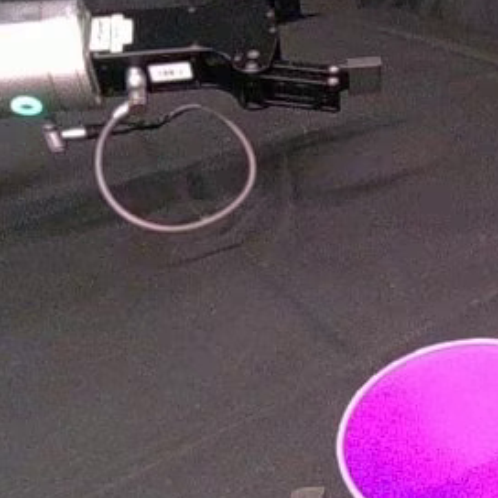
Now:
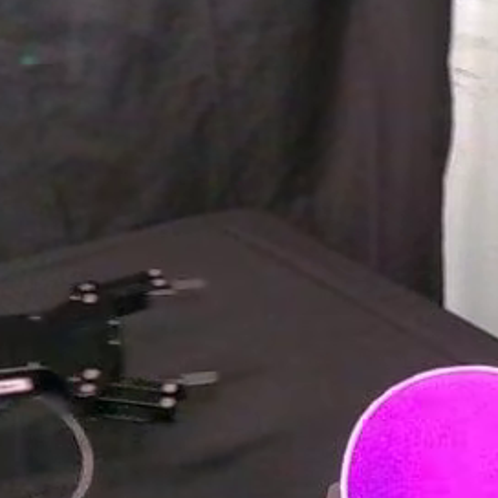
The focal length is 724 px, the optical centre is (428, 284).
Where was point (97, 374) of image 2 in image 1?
[259, 55]
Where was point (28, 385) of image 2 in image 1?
[191, 72]
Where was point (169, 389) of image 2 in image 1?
[333, 70]
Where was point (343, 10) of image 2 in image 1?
out of view
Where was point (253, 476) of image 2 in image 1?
[415, 195]
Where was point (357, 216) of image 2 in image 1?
[488, 15]
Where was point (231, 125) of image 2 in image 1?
out of view
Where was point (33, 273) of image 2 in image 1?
hidden
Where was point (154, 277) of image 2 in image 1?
out of view
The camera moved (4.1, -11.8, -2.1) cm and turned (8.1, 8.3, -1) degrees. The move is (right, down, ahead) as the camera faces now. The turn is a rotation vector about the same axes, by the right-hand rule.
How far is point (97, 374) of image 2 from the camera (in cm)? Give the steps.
Same point in image 1: (259, 55)
Lens distortion: small
Corrected for the turn = (259, 55) rotated by (-8.1, -8.3, 1) degrees = (155, 152)
Disparity in y = 152 − 374 = -222 px
Pixels from centre = 152 − 284 = -132 px
Depth = (focal length × move down − pixels from centre × move ahead) / disparity = (724 × (-11.8) − (-132) × (-2.1)) / (-222) = (-8543.2 − 277.2) / (-222) = -8820.4 / (-222) = 39.7 cm
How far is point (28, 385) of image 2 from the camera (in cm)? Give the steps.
Same point in image 1: (191, 72)
Lens distortion: small
Corrected for the turn = (191, 72) rotated by (-8.1, -8.3, 1) degrees = (81, 165)
Disparity in y = 165 − 385 = -220 px
Pixels from centre = 165 − 284 = -119 px
Depth = (focal length × move down − pixels from centre × move ahead) / disparity = (724 × (-11.8) − (-119) × (-2.1)) / (-220) = (-8543.2 − 249.9) / (-220) = -8793.1 / (-220) = 40.0 cm
